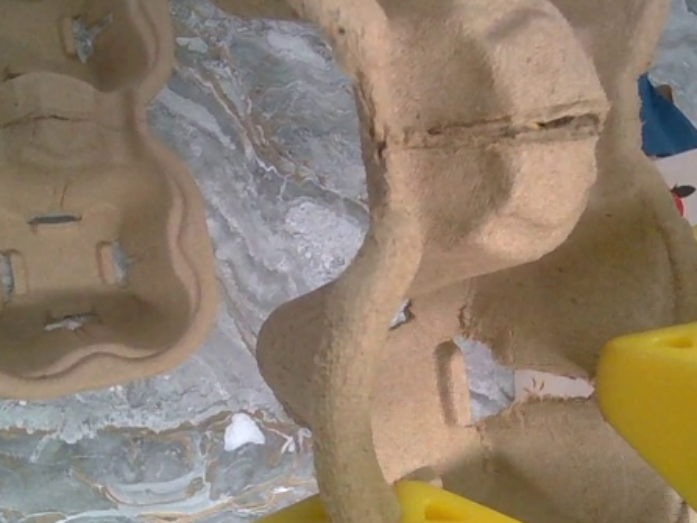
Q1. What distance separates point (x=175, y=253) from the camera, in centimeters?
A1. roughly 26.3 cm

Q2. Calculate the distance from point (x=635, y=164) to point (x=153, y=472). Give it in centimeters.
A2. roughly 25.1 cm

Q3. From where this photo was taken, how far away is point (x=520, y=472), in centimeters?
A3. roughly 12.7 cm

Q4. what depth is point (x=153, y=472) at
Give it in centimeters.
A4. roughly 28.1 cm

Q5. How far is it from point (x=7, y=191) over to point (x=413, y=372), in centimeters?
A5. roughly 20.7 cm

